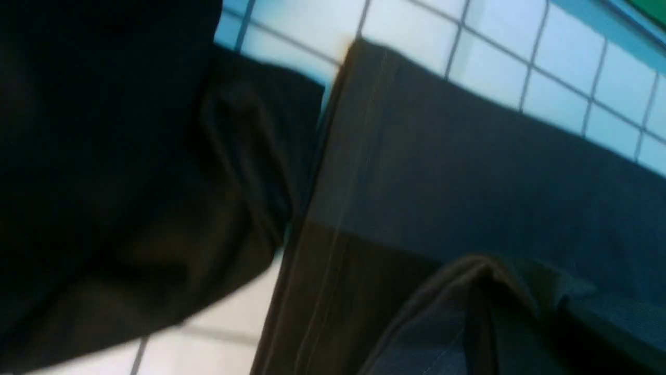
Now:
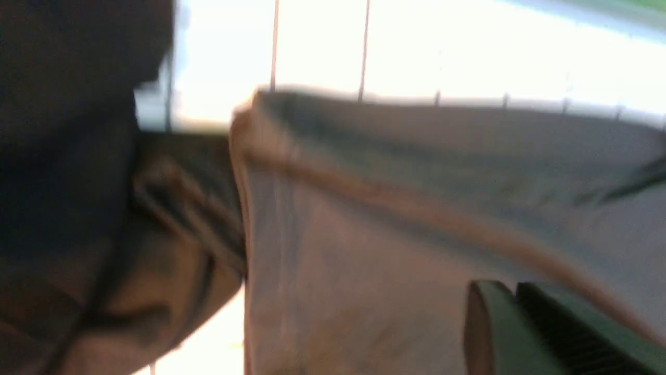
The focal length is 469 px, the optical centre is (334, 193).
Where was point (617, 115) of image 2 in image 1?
out of view
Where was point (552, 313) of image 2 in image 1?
on the gripper
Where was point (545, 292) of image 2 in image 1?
on the gripper
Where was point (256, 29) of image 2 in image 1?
out of view
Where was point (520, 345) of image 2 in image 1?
on the gripper
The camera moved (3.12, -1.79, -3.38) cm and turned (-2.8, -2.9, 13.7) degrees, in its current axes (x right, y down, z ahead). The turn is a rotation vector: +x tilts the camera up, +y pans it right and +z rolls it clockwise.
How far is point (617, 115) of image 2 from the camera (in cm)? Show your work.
Match in image 1: out of view, so can't triangulate
Depth by eye: about 32.0 cm
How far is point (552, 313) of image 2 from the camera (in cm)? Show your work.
Match in image 1: it moves with the camera, so can't triangulate
Depth by eye: about 9.9 cm
